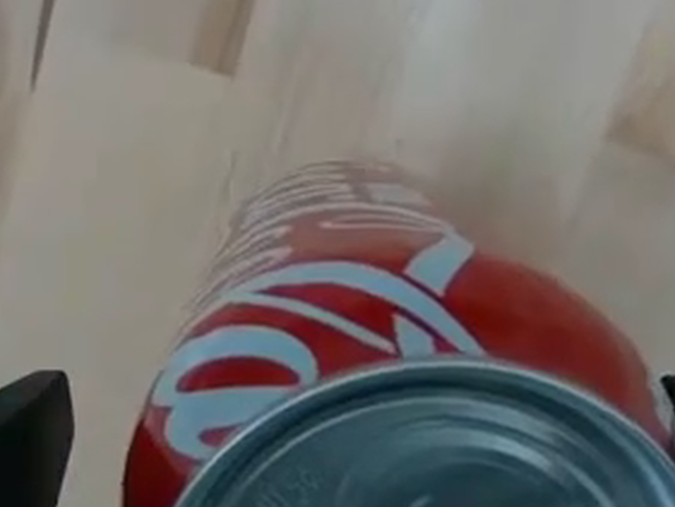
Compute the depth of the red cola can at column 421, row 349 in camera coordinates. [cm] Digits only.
9.0
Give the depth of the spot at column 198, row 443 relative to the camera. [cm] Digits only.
8.6
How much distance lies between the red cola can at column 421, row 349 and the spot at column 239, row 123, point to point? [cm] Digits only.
10.7
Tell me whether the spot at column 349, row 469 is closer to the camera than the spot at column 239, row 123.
Yes.
